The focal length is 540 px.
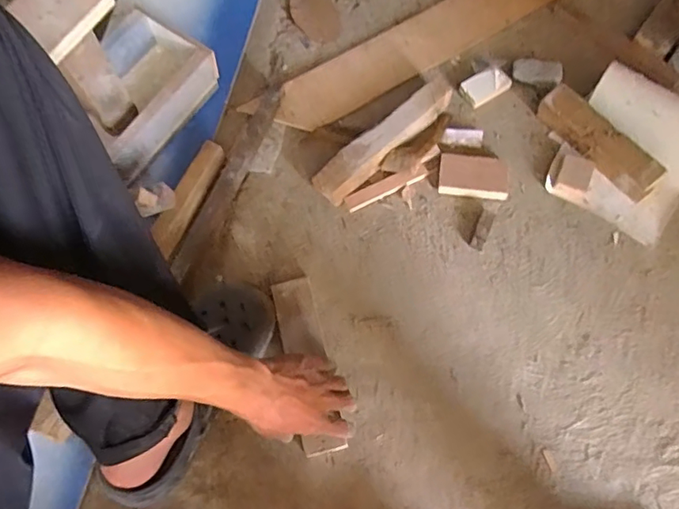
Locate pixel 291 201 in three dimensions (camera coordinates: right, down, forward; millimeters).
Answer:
(-69, -77, 776)

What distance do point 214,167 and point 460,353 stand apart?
16.48 inches

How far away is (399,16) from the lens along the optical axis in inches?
35.22

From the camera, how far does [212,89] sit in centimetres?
82.6

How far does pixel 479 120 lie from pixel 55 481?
2.432ft

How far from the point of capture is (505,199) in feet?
2.455

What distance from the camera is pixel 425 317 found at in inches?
27.71

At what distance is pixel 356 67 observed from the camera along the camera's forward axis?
854 millimetres

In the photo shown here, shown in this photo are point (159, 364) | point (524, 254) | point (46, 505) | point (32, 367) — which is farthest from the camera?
point (524, 254)

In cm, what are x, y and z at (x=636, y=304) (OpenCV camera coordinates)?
(38.3, 6.5, 69.5)

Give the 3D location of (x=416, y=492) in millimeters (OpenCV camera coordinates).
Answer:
(90, 277, 625)

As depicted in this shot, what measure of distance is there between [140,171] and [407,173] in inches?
14.80

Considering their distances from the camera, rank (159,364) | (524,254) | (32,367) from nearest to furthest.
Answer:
(32,367) → (159,364) → (524,254)

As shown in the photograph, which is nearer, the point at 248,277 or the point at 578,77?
the point at 248,277

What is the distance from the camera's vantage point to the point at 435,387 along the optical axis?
668mm

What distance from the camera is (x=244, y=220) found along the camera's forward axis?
0.768 meters

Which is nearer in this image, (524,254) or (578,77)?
(524,254)

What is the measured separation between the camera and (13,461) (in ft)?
1.105

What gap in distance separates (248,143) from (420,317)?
13.49 inches

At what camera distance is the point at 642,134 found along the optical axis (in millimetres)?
746

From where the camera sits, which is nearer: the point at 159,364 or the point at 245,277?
the point at 159,364

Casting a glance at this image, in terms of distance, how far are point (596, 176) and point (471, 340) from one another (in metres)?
0.293

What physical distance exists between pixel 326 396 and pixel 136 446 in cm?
19.2
